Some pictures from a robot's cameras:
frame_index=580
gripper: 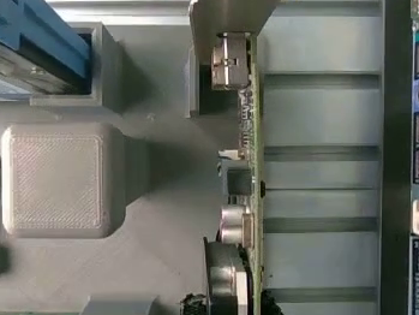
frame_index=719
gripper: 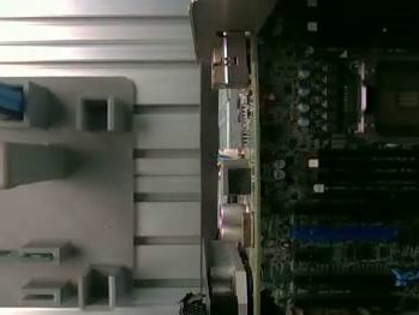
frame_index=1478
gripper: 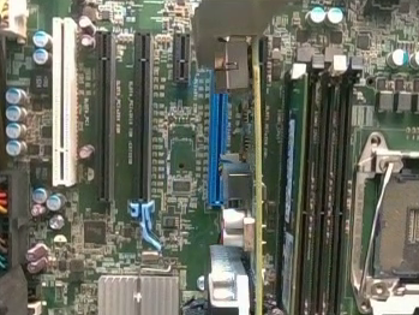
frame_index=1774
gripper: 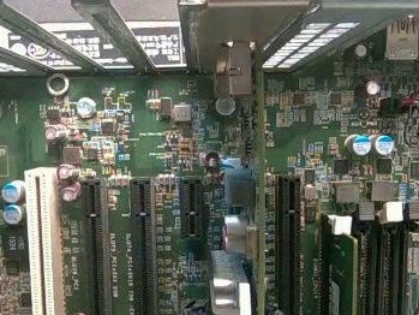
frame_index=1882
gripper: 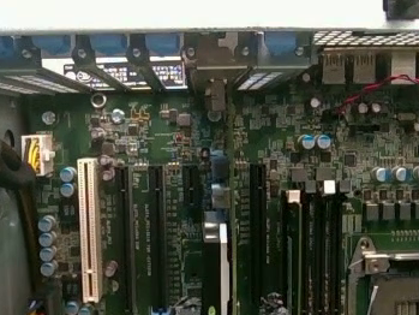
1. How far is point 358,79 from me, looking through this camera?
27.5 cm
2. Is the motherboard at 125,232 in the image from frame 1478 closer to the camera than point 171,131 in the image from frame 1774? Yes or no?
No
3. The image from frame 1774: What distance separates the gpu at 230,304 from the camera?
13.1 cm
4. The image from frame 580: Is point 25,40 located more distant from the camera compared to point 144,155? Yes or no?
No
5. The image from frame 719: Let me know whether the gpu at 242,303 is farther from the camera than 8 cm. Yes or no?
Yes
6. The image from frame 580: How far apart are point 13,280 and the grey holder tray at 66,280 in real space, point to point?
2.9 cm
